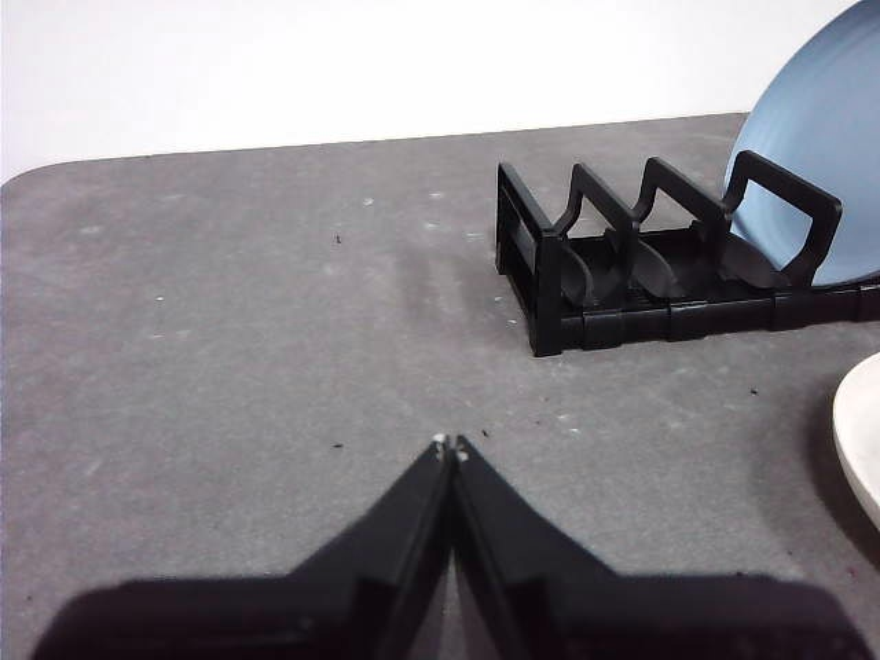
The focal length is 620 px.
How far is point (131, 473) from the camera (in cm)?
29.1
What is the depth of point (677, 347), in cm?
36.9
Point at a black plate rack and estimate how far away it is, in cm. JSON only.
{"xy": [624, 285], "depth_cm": 36.8}
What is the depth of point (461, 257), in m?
0.474
